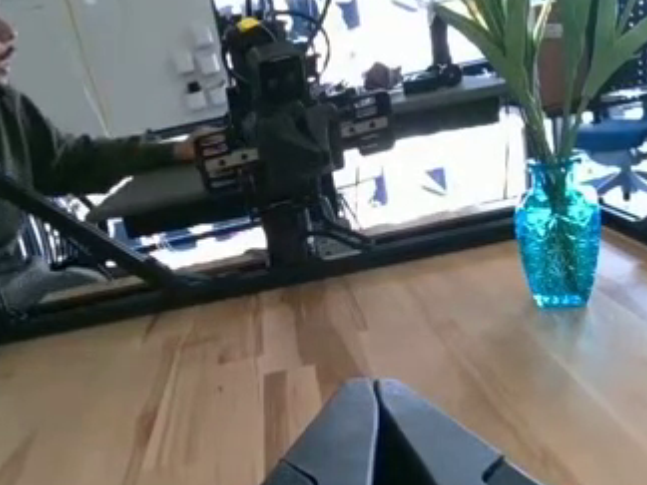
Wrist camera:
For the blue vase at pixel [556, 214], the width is 7 centimetres.
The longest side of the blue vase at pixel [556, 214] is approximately 12 centimetres.
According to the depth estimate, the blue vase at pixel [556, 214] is 54 centimetres from the camera.
